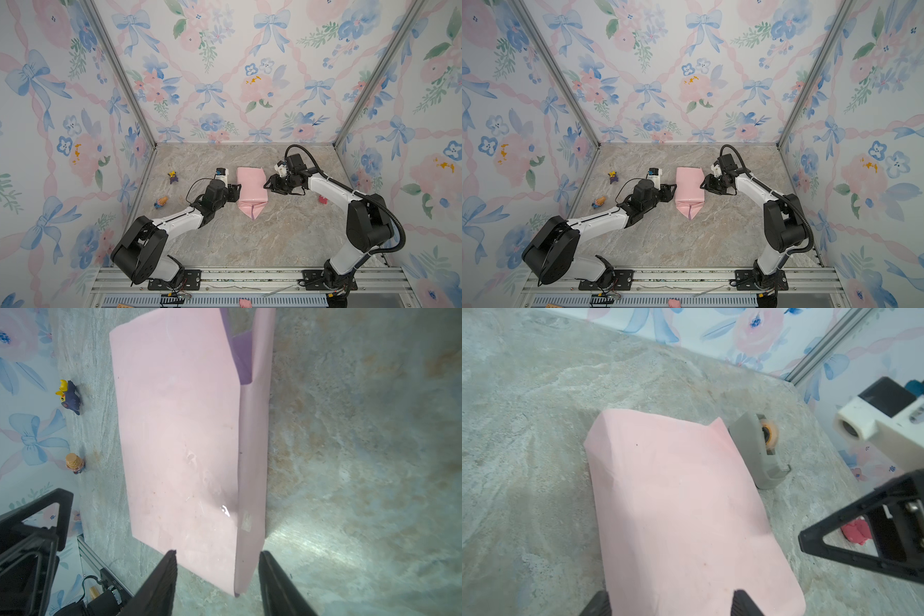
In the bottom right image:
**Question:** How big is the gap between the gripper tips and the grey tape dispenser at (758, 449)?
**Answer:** Roughly 0.318 m.

